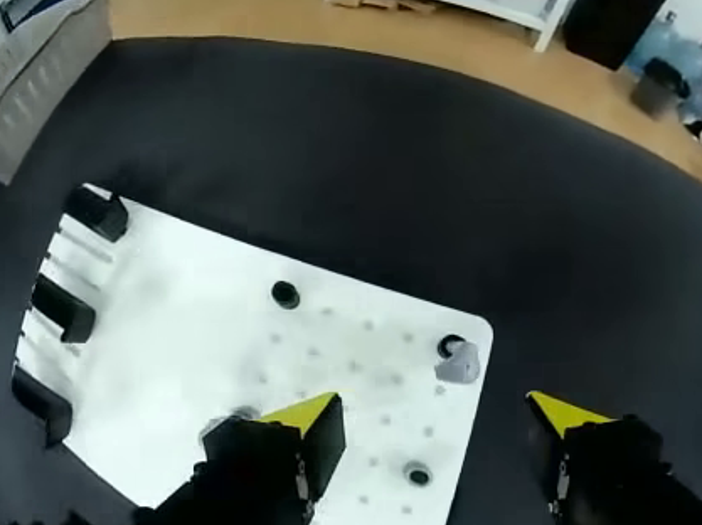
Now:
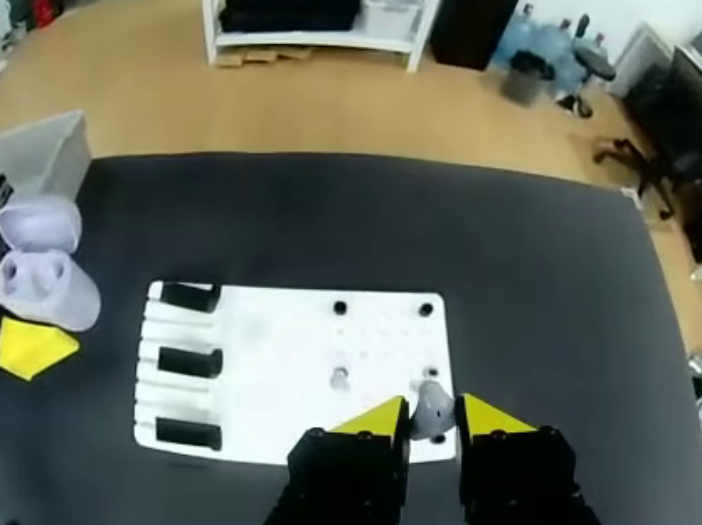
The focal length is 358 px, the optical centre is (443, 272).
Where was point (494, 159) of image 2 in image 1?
hidden
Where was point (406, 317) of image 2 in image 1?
[408, 347]
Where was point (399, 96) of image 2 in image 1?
[520, 72]
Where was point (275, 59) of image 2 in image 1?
[395, 7]
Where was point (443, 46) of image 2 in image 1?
[576, 34]
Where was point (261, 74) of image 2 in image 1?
[377, 19]
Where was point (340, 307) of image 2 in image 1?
[287, 294]
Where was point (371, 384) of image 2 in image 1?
hidden
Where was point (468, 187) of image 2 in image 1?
[588, 154]
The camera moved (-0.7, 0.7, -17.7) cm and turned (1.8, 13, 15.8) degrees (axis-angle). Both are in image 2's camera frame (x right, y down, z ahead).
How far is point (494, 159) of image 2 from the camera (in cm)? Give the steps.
Same point in image 1: hidden, so can't triangulate
Depth ~ 160.2 cm
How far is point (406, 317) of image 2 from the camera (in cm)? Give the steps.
Same point in image 1: (408, 347)
Lens distortion: small
Corrected for the turn = (408, 347) rotated by (-1.8, -13, -15.8) degrees = (348, 381)
Disparity in y = 381 - 317 = 64 px
Pixels from centre = 381 - 272 = 109 px
Depth = (focal length * move down - pixels from centre * move ahead) / disparity = (358 * 0.7 - 109 * (-17.7)) / 64 = (250.6 - (-1929.3)) / 64 = 2179.9 / 64 = 34.1 cm
